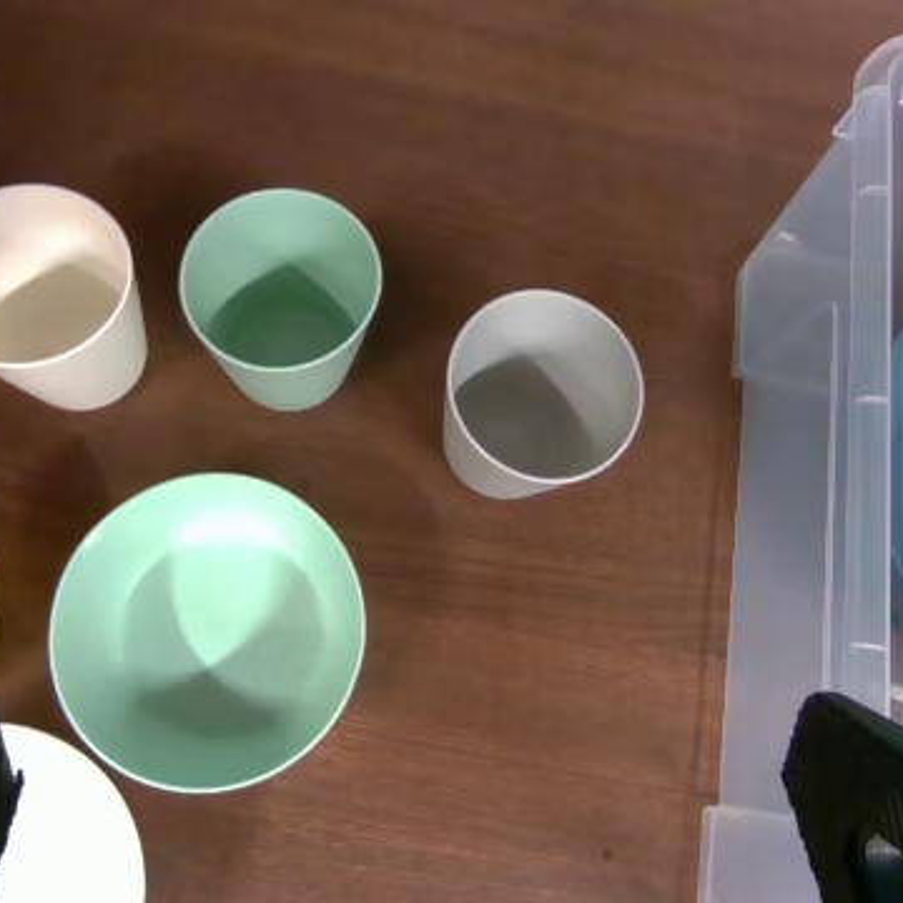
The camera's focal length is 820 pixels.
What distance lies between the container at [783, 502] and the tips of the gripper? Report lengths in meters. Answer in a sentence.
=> The container at [783, 502] is located 0.291 m from the end effector's fingertips.
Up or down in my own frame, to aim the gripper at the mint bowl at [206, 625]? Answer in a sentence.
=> In gripper coordinates, the vertical direction toward the mint bowl at [206, 625] is down.
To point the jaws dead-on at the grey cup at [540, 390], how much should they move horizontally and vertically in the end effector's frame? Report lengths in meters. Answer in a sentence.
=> The alignment correction needed for the grey cup at [540, 390] in the gripper's frame is 0.062 m right and 0.070 m down.
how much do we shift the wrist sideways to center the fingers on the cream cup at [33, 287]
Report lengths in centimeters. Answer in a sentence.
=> The horizontal offset in the image from the tool tip to the cream cup at [33, 287] is 16.6 cm left.
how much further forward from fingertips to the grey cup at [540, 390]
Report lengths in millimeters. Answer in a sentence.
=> The forward offset of the grey cup at [540, 390] from the gripper's fingertips along the gripper's pointing direction is 288 mm.
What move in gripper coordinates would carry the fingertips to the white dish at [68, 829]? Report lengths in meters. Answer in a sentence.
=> Using the gripper's own axes, the move from the fingertips to the white dish at [68, 829] is 0.134 m left, 0.202 m down and 0.151 m forward.
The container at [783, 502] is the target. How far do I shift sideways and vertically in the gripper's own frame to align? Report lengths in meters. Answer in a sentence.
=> The sideways and vertical offset from the gripper's axis to the container at [783, 502] is 0.157 m right and 0.096 m down.
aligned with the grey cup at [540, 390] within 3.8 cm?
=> no
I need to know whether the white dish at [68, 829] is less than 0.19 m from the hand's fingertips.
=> no
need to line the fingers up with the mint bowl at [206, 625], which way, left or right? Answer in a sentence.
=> To bring the tool in line with the mint bowl at [206, 625], nudge it left.
